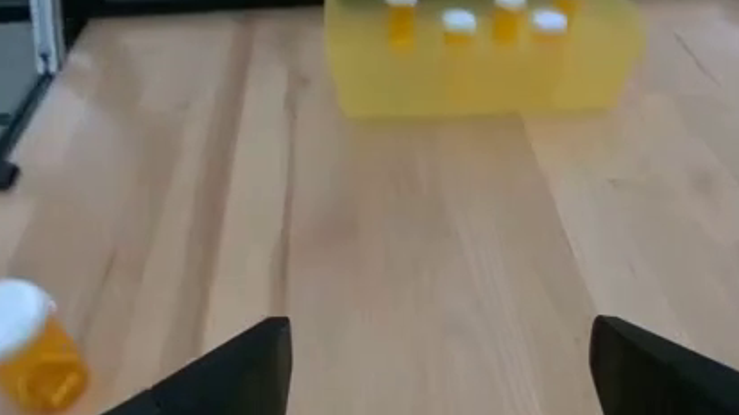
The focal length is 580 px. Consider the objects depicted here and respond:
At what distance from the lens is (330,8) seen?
50.5 centimetres

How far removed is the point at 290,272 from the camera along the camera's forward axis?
1.221 ft

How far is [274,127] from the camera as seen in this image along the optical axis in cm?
48.6

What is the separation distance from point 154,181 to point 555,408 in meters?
0.323

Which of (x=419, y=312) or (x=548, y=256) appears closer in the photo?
(x=419, y=312)

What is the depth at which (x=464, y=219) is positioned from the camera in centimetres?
40.1

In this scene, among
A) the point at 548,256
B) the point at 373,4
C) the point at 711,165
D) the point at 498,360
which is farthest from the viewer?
the point at 373,4

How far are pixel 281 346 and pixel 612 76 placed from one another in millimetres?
442

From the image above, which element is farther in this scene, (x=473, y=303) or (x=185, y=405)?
(x=473, y=303)

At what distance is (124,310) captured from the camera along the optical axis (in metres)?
0.356

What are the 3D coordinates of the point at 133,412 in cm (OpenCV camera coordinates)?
(-2.8, 2.4, 6.8)

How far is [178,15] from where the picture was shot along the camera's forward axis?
64.5 centimetres

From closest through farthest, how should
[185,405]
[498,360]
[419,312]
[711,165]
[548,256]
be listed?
[185,405], [498,360], [419,312], [548,256], [711,165]

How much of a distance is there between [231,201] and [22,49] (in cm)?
239.0

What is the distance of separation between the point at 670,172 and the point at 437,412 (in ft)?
0.871

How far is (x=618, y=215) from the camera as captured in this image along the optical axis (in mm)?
398

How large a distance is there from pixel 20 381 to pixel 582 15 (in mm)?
500

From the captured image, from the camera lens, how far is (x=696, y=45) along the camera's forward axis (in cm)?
55.9

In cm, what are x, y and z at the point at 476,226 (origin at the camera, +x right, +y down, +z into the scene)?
(7.4, 1.3, 39.6)

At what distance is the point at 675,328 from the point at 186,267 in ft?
0.998

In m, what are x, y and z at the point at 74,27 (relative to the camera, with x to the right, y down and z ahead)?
(-0.309, -0.187, 0.620)

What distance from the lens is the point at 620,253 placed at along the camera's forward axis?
0.373 meters
